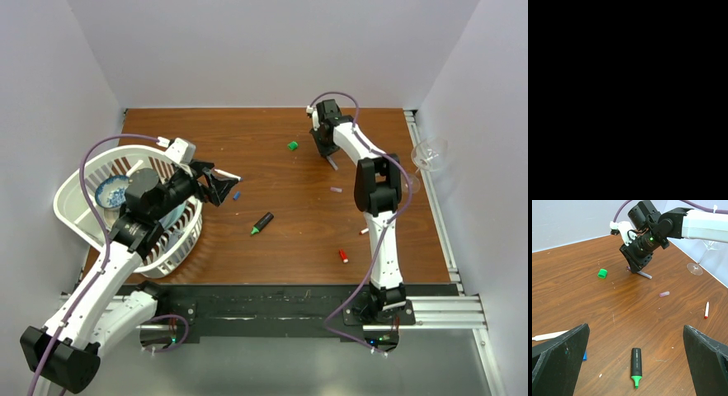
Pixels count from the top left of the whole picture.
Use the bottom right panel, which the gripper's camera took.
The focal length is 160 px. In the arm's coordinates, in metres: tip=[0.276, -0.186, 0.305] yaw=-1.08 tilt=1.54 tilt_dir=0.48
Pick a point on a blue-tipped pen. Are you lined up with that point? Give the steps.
Blue-tipped pen: pixel (547, 335)
Going straight down, the gripper lands at: (609, 393)
Error right in the picture ~ -0.165 m
Error up in the picture ~ 0.117 m
Picture right, in the arm's axes = (cos(yaw), sin(yaw)) = (cos(-1.08), sin(-1.08)) = (0.471, -0.882)
Picture up, in the arm's axes = (-sin(yaw), cos(yaw)) = (0.882, 0.471)
Move = error right * picture right + error up * picture up = -0.165 * (0.471, -0.882) + 0.117 * (0.882, 0.471) = (0.025, 0.201) m
New position = tip + move = (0.276, -0.186) + (0.025, 0.201) = (0.301, 0.015) m
Length of the move = sqrt(0.025**2 + 0.201**2) = 0.203 m
Lined up (within 0.02 m)? 0.203 >= 0.02, so no
